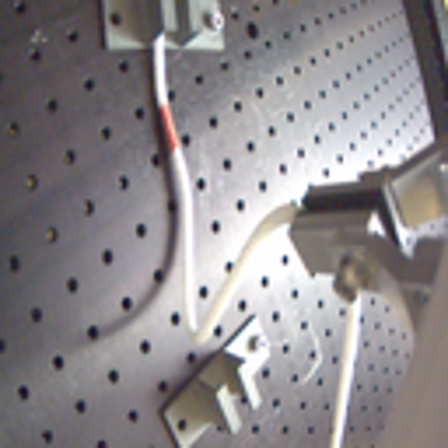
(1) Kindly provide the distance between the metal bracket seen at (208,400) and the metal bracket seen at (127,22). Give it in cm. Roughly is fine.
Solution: 19
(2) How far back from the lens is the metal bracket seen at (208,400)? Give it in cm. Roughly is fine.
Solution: 24
